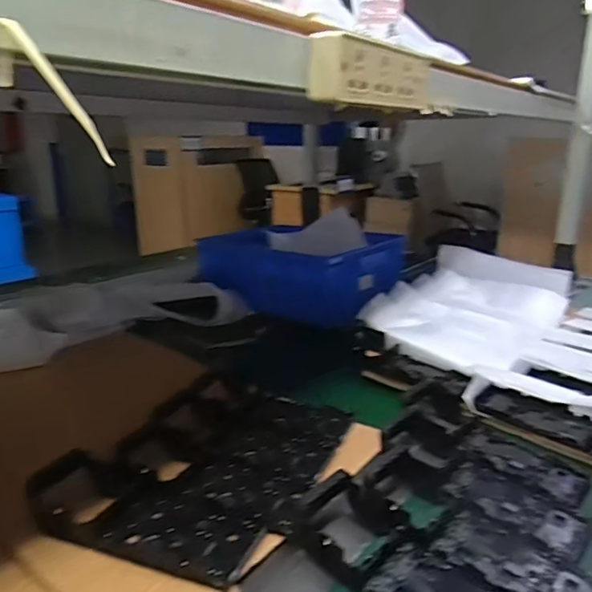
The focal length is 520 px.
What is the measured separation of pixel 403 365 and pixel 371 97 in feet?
1.63

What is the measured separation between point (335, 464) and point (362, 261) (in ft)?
1.86

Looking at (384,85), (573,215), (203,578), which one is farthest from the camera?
(573,215)

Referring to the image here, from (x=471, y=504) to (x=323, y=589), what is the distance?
184 millimetres

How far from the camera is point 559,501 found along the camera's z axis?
550 millimetres

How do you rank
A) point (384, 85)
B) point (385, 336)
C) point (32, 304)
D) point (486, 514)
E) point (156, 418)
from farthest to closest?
point (32, 304), point (385, 336), point (156, 418), point (486, 514), point (384, 85)

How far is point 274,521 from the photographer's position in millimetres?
496

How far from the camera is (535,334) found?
0.93 metres

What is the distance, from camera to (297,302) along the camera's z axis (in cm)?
109.5

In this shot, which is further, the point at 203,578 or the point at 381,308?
the point at 381,308

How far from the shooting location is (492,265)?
3.657ft

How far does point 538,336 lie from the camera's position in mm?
934

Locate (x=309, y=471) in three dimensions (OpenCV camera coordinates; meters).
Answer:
(0.014, 0.192, 0.572)

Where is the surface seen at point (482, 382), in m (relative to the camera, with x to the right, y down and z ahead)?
(0.257, 0.119, 0.720)

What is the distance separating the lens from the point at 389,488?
0.57 metres

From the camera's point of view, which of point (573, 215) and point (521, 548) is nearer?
point (521, 548)

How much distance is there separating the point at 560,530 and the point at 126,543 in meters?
0.41

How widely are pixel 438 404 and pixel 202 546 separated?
0.39 meters

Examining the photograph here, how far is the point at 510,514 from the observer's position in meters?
0.53

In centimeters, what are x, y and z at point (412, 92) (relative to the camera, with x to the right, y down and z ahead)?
(11.6, -20.3, 52.2)

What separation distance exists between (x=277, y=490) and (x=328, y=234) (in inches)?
33.72

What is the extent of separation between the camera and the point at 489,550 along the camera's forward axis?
48.6cm

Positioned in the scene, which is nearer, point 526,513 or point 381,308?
point 526,513
